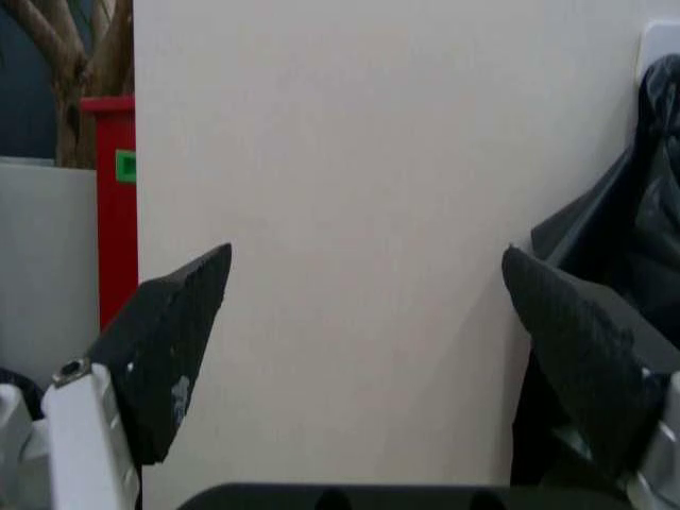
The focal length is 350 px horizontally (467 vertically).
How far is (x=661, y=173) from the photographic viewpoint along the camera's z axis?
0.348 meters

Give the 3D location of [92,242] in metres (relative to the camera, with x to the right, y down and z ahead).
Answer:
(-0.474, -0.023, 0.659)

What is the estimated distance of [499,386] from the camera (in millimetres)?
429

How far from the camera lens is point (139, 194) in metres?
0.434

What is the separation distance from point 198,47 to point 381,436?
0.428m

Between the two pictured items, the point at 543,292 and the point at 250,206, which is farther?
the point at 250,206

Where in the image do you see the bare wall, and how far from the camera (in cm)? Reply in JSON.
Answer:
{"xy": [367, 308], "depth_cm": 43.0}

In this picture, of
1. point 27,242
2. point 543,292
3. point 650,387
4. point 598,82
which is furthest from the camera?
point 27,242

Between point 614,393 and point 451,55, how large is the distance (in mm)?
377

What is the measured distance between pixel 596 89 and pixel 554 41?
0.204 ft

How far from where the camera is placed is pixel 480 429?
436 mm

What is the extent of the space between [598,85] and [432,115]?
18.1 centimetres

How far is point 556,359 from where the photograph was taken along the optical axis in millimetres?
93

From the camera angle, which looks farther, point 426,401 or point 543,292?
point 426,401

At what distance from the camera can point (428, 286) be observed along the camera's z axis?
1.380ft

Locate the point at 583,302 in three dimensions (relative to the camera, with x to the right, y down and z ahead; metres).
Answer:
(0.061, 0.008, 0.085)

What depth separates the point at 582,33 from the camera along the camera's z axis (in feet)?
1.232

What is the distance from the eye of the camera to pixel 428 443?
442mm
